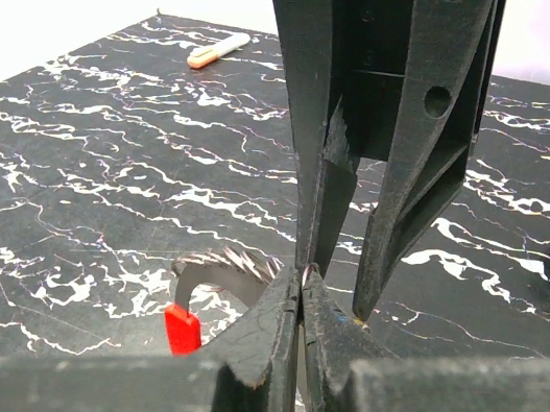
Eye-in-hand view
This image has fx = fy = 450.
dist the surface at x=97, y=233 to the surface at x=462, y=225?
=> 30.7 cm
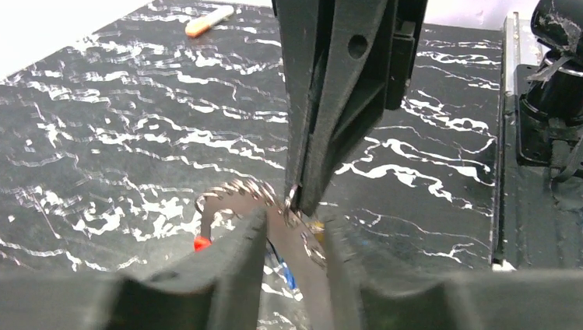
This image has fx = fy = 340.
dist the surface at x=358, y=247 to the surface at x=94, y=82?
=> 53.8 cm
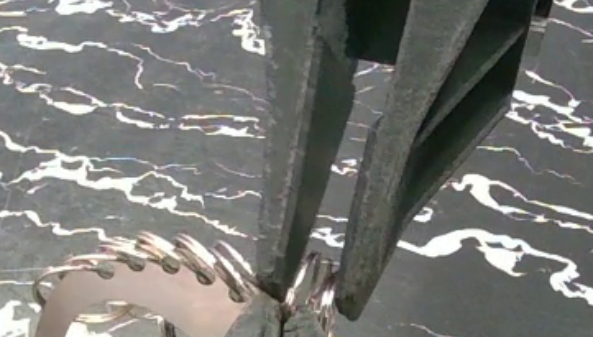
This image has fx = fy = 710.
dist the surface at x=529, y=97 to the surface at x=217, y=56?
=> 19.5 cm
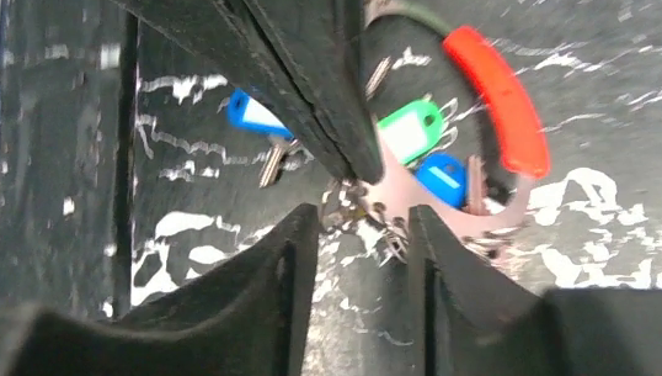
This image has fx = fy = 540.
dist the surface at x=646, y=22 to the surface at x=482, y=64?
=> 8.2 cm
